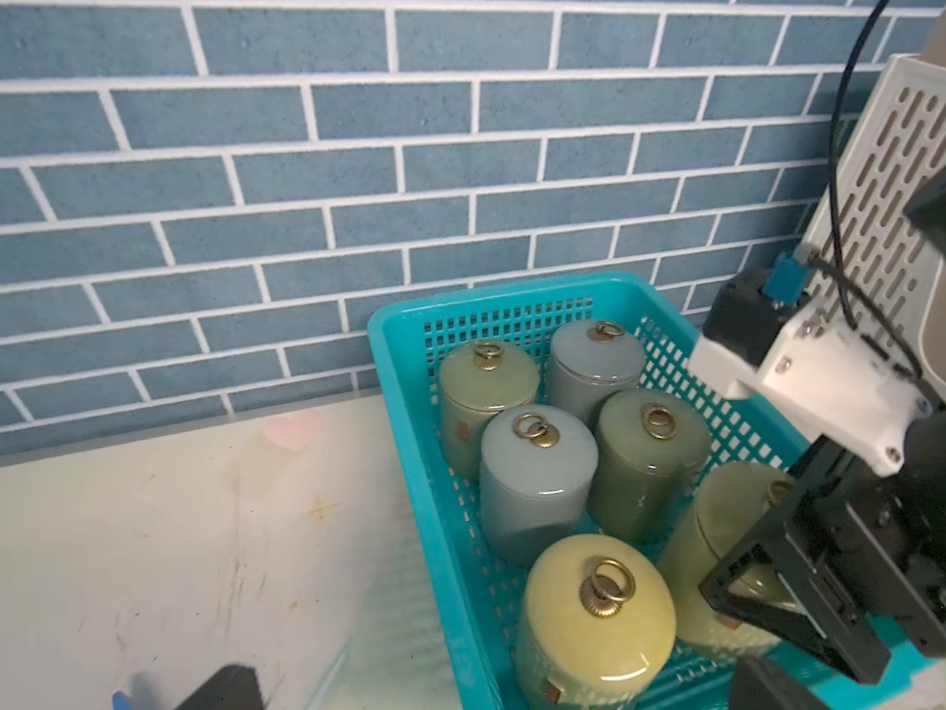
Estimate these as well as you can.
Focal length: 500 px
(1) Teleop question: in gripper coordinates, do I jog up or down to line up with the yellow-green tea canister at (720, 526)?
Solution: Down
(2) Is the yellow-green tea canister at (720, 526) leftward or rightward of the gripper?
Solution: Right
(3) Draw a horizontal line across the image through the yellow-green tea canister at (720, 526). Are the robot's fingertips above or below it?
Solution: Below
